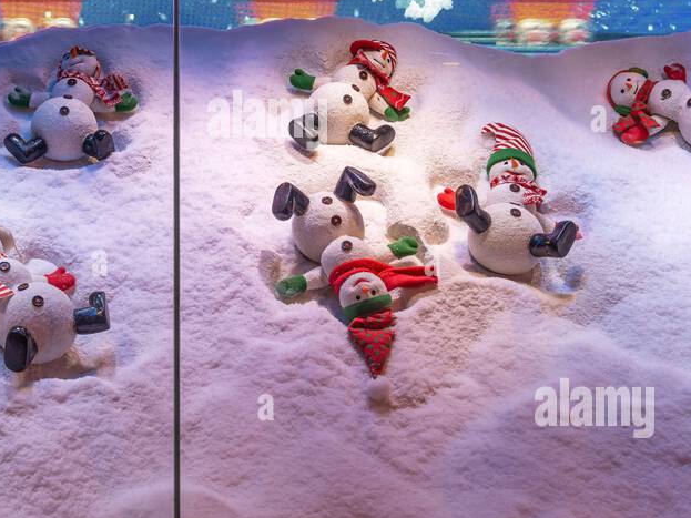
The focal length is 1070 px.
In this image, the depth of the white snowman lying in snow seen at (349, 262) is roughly 2.18 m.
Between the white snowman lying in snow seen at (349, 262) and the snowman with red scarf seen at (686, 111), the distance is 0.80 m.
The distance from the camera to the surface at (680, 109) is 2.27 m.
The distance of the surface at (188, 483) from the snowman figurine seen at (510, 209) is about 0.86 m.
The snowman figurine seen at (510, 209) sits 2.23 m from the camera.
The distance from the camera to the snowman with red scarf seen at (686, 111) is 2.29 m.
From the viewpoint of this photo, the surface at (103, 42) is 2.29 m away.
